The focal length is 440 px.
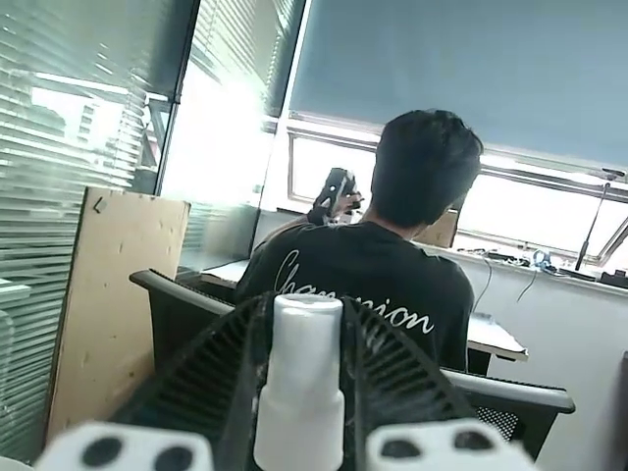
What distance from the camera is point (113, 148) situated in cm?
108.5

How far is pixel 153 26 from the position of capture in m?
1.14

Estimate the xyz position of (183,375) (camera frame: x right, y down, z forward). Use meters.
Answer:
(-0.029, 0.029, 0.092)

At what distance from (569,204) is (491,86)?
64.0cm

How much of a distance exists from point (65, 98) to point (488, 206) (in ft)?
5.78

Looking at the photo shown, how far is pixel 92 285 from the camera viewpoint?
103.1cm

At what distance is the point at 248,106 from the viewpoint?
1689 mm

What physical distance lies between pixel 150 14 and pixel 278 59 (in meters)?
0.78

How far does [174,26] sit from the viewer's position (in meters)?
1.21

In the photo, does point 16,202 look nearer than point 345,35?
Yes

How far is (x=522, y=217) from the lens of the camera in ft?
6.75

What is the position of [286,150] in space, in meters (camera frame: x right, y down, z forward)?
(-0.184, -0.433, 2.240)

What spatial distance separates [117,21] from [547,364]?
202.1 centimetres

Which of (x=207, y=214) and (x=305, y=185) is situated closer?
(x=207, y=214)

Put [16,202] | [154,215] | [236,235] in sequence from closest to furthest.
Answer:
[16,202] < [154,215] < [236,235]

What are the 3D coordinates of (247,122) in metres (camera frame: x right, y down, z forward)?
(-0.287, -0.438, 1.704)

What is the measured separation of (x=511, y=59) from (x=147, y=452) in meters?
2.27

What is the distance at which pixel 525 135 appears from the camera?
1997 millimetres

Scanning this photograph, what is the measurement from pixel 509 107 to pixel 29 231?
190.0 centimetres

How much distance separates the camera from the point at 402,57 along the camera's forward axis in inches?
83.01

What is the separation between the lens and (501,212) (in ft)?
6.81

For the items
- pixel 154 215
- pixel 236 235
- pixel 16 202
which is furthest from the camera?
pixel 236 235

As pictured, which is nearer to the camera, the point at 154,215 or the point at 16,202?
the point at 16,202
